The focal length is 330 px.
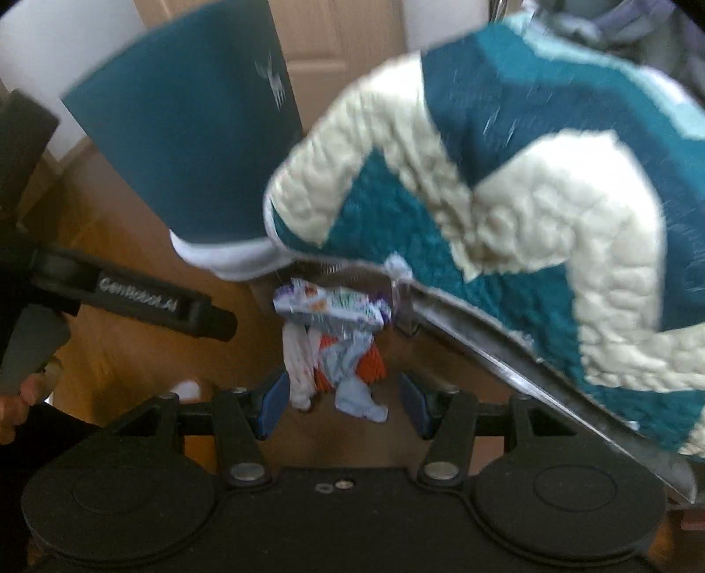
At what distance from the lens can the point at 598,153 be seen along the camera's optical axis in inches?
4.57

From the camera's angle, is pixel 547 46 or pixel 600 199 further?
pixel 547 46

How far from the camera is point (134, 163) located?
265mm

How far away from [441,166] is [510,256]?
0.065 m

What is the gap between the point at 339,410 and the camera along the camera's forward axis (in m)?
0.464

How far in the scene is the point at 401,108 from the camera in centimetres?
16.1

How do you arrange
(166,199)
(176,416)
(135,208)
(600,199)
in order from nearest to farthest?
1. (176,416)
2. (600,199)
3. (166,199)
4. (135,208)

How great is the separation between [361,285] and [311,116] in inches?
20.74

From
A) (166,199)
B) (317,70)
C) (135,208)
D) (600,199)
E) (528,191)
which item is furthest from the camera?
(135,208)

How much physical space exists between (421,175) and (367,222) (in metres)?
0.069

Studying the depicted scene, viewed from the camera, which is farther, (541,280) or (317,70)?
(317,70)

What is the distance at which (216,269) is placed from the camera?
1.372 ft

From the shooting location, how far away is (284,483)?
53 mm

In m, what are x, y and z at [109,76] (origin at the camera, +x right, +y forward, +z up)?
(-0.198, 0.170, 0.181)

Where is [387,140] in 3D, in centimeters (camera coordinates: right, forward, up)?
(2.4, 18.3, 9.4)

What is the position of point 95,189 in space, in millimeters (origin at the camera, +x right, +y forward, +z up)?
(-1051, 1014, 439)

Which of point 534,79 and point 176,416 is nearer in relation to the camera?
point 176,416

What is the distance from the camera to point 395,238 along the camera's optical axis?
0.822ft

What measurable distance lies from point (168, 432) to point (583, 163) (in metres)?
0.185

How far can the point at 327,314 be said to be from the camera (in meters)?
0.458

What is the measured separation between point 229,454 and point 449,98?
18.4cm

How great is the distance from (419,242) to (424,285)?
0.048 metres

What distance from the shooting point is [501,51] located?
186 mm
